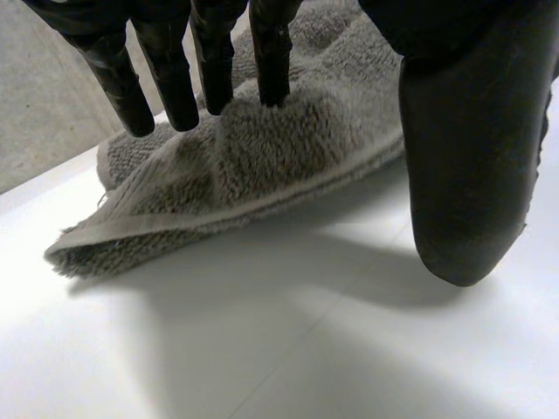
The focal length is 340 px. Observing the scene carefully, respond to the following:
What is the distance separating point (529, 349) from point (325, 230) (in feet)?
0.433

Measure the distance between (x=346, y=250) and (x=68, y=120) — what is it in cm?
48.4

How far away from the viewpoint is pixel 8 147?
0.468 m

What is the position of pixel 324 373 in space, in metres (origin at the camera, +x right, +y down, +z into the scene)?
(0.022, 0.081, 0.173)

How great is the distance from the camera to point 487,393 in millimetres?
151

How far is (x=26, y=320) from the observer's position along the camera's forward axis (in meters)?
0.249

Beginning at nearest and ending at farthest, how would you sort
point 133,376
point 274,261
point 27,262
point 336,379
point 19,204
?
1. point 336,379
2. point 133,376
3. point 274,261
4. point 27,262
5. point 19,204

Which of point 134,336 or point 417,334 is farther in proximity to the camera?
point 134,336

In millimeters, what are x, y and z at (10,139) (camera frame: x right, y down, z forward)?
(-372, -101, 469)

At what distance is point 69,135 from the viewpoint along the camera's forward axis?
20.16 inches

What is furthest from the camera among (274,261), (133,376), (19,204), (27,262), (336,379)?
(19,204)

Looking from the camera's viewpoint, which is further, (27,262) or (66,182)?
(66,182)

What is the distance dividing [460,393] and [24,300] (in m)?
0.304

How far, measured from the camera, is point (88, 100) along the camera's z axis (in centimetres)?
51.9

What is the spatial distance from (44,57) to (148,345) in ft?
1.544

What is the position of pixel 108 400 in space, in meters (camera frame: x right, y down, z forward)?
(-0.095, 0.104, 0.188)

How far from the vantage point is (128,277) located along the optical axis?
25.7 cm

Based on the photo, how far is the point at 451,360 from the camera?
165 mm

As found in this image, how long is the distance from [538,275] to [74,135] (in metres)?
0.581

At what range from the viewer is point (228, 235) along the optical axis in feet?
0.871

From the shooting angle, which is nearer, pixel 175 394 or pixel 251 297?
pixel 175 394

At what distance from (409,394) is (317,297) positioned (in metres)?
0.070

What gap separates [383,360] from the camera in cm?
17.1
